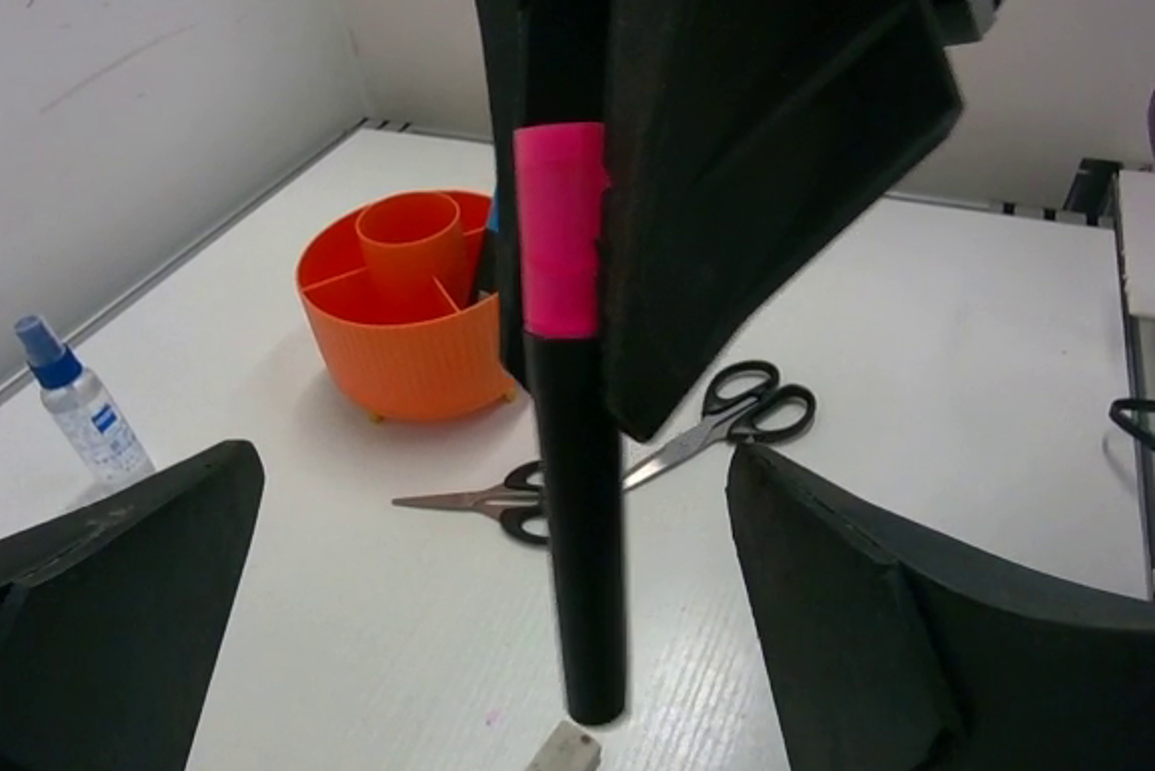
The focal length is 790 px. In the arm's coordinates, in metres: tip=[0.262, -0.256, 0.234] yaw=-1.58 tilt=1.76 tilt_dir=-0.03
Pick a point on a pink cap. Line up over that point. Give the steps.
Pink cap: at (561, 177)
Spot straight below the gripper: below the image
Gap right in the image ≈ 0.019 m
Gap up in the image ≈ 0.005 m
Image right, in the arm's axes = (cos(yaw), sin(yaw)) = (cos(-1.58), sin(-1.58)) = (-0.009, -1.000)
Image up, in the arm's axes = (-sin(yaw), cos(yaw)) = (1.000, -0.009)
Move = gap right × image right + gap up × image up = 0.019 × (-0.009, -1.000) + 0.005 × (1.000, -0.009) = (0.005, -0.019) m
New position = tip + move = (0.262, -0.256) + (0.005, -0.019) = (0.267, -0.275) m
Length of the move = √(0.005² + (-0.019)²) = 0.01965 m
Lined up to begin with (within 0.02 m)? 0.01965 < 0.02, so yes
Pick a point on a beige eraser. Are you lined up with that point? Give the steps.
Beige eraser: at (561, 767)
Spot straight below the gripper: below the image
Gap right in the image ≈ -0.003 m
Gap up in the image ≈ 0.041 m
Image right, in the arm's axes = (cos(yaw), sin(yaw)) = (cos(-1.58), sin(-1.58)) = (-0.009, -1.000)
Image up, in the arm's axes = (-sin(yaw), cos(yaw)) = (1.000, -0.009)
Move = gap right × image right + gap up × image up = -0.003 × (-0.009, -1.000) + 0.041 × (1.000, -0.009) = (0.041, 0.003) m
New position = tip + move = (0.262, -0.256) + (0.041, 0.003) = (0.303, -0.253) m
Length of the move = √(0.041² + 0.003²) = 0.041 m
Lined up (within 0.02 m)? 0.041 ≥ 0.02, so no
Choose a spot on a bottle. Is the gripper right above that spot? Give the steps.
Bottle: at (77, 397)
Spot straight below the gripper: below the image
Gap right in the image ≈ -0.259 m
Gap up in the image ≈ 0.216 m
Image right, in the arm's axes = (cos(yaw), sin(yaw)) = (cos(-1.58), sin(-1.58)) = (-0.009, -1.000)
Image up, in the arm's axes = (-sin(yaw), cos(yaw)) = (1.000, -0.009)
Move = gap right × image right + gap up × image up = -0.259 × (-0.009, -1.000) + 0.216 × (1.000, -0.009) = (0.218, 0.257) m
New position = tip + move = (0.262, -0.256) + (0.218, 0.257) = (0.480, 0.001) m
Length of the move = √(0.218² + 0.257²) = 0.337 m
Lined up (within 0.02 m)? 0.337 ≥ 0.02, so no
